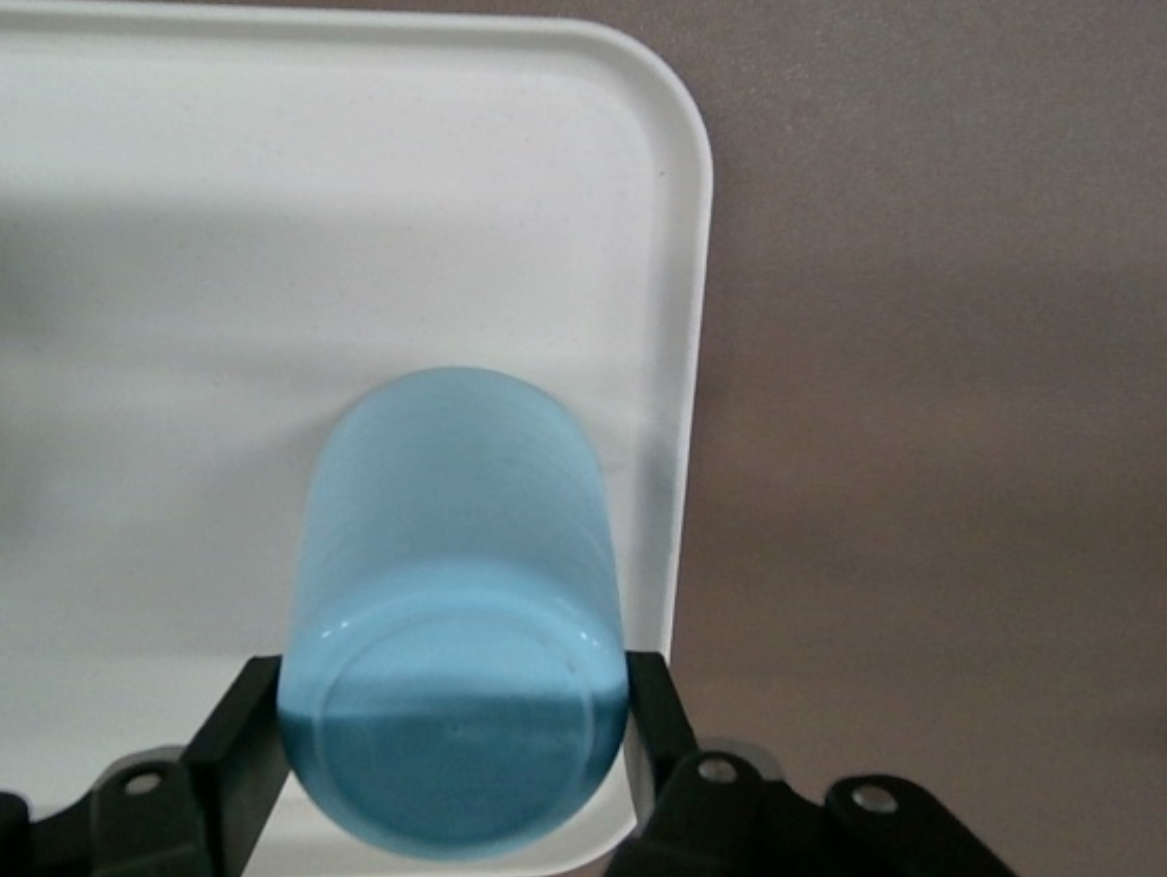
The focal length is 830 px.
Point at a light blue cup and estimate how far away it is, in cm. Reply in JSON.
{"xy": [453, 689], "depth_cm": 13.0}
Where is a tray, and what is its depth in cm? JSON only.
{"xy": [132, 241], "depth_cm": 18.4}
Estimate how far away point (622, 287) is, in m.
0.20
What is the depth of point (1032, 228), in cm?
20.1
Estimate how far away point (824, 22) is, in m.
0.18
